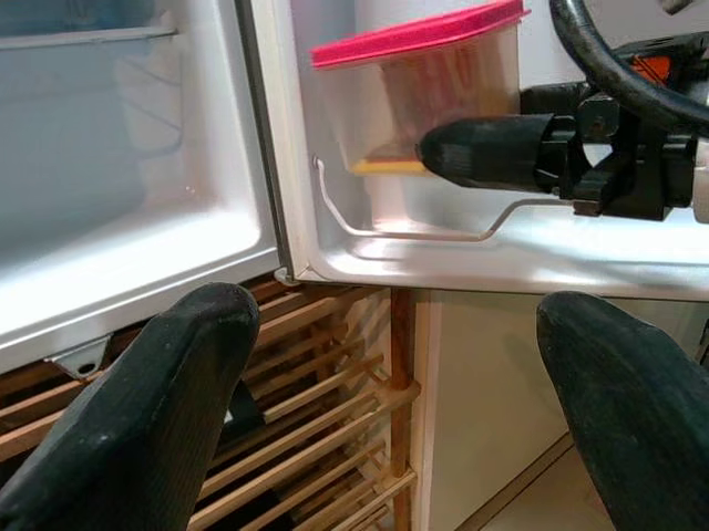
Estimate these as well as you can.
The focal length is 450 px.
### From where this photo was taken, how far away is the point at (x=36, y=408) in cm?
31.2cm, roughly.

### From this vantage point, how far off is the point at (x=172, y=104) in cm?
Its depth is about 48.4cm.

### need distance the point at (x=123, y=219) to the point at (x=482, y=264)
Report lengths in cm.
About 38.8cm, straight-line.

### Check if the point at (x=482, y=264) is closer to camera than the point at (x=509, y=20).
no

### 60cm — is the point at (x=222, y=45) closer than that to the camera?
yes

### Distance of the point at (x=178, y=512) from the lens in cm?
Around 6.9cm.

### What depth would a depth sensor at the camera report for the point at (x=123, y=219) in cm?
48.1cm.

